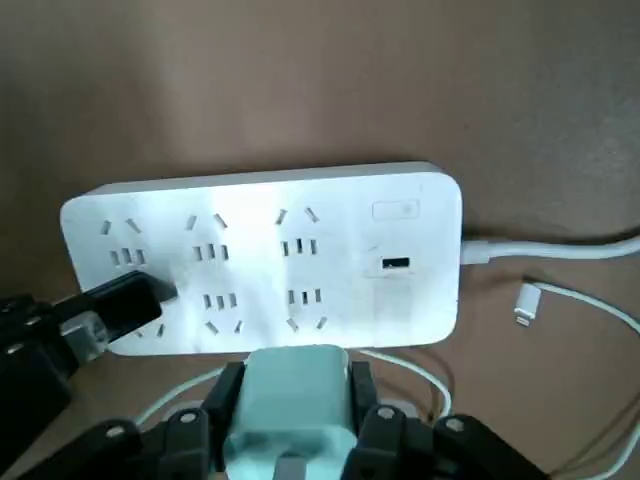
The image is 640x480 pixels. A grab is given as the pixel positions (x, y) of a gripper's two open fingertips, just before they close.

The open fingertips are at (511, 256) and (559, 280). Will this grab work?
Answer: No

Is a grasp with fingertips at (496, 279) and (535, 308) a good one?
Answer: Yes

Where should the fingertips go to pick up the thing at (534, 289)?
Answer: [[493, 279], [538, 306]]

